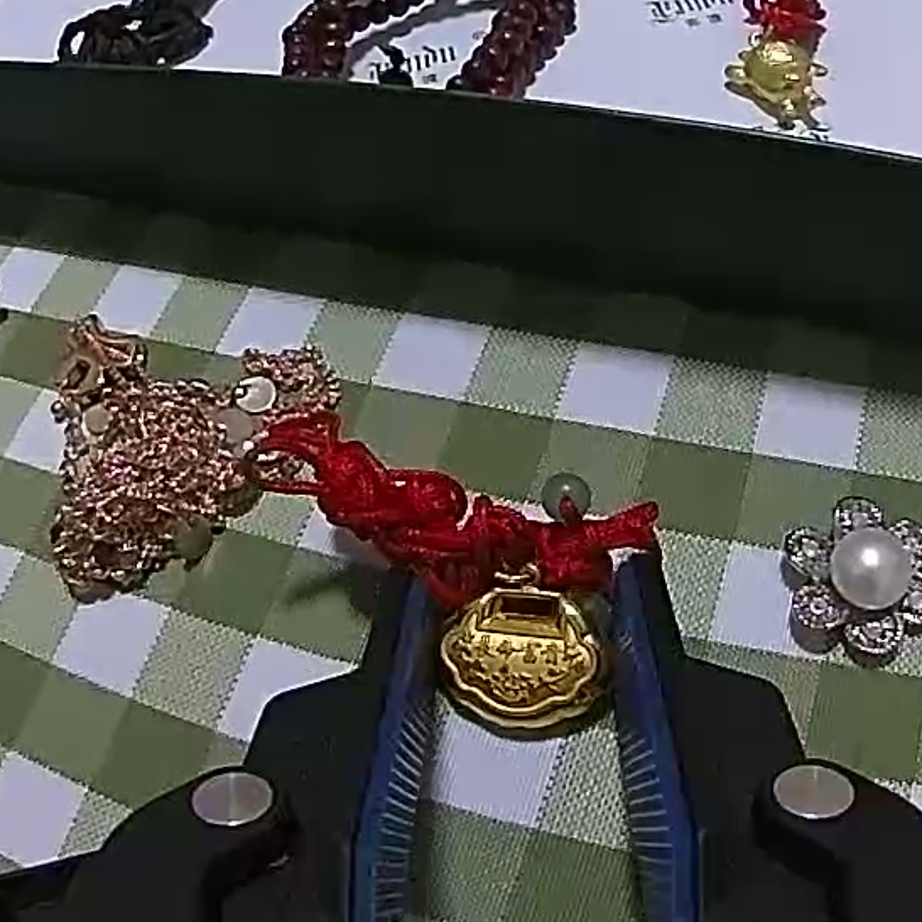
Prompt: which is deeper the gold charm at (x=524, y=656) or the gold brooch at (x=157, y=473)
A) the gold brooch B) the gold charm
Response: A)

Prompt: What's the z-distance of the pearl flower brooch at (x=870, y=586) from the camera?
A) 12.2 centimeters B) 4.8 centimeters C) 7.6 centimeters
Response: A)

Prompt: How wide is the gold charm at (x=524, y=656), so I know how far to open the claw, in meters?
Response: 0.019 meters

